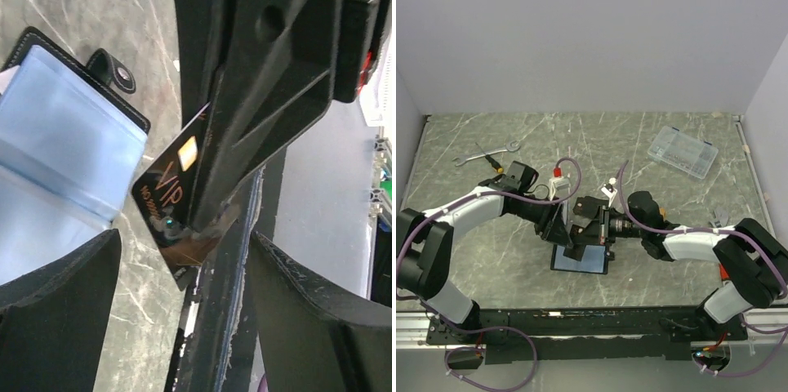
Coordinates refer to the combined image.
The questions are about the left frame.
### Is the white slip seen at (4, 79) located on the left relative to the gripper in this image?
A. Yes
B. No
A.

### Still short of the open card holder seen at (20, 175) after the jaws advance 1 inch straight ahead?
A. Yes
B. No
A.

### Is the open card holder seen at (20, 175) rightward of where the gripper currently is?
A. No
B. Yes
A.

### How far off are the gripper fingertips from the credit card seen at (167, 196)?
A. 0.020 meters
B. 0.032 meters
B.

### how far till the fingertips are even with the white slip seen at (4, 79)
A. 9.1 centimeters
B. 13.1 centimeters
A.

